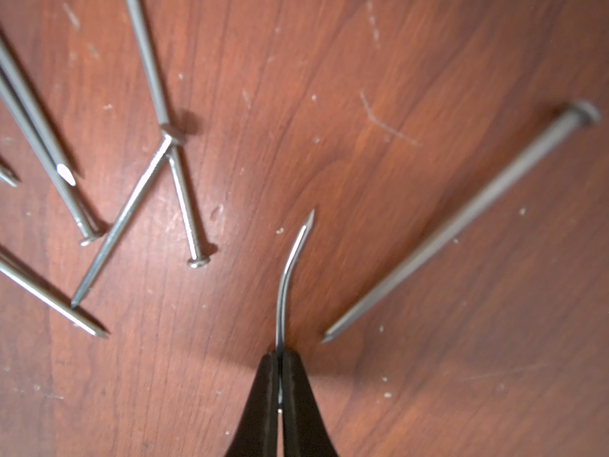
Looking through the camera, the surface at (376, 137) is about 67 mm away.
Out of the surface at (431, 402) and the surface at (122, 147), the one further from the camera is the surface at (431, 402).
A string stretched from the surface at (187, 260) to the surface at (496, 115) would measure 91 mm.
